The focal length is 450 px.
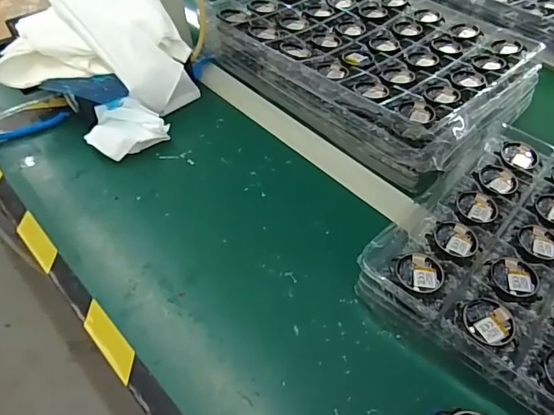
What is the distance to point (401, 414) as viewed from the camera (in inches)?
14.54

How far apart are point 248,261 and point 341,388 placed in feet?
0.524

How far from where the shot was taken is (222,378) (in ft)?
1.338

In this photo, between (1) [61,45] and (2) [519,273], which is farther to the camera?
(1) [61,45]

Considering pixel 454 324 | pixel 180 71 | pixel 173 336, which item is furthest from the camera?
pixel 180 71

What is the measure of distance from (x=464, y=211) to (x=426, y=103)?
0.489 feet

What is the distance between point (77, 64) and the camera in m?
0.589

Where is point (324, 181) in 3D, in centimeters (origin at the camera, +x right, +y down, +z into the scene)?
(6.0, -3.2, 54.3)

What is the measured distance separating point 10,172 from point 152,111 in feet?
0.584

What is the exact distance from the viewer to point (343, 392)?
15.22 inches

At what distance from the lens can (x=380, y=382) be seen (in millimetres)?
387

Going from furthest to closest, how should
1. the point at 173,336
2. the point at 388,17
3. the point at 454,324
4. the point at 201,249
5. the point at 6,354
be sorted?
the point at 6,354 > the point at 388,17 > the point at 201,249 > the point at 173,336 > the point at 454,324

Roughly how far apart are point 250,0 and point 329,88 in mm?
261

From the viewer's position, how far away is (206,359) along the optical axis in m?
0.420

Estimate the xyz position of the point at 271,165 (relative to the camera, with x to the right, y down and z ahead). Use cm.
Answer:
(-0.4, -5.4, 56.6)

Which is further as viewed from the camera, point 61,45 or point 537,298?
point 61,45

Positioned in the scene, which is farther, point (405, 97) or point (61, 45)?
point (61, 45)

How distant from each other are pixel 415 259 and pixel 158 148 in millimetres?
360

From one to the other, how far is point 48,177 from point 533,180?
22.61 inches

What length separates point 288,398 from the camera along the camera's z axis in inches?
15.37

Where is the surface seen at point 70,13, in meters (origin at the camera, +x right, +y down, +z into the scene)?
(-0.247, -0.237, 0.577)

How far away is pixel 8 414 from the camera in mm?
1168

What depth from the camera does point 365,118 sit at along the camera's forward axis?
1.760 feet
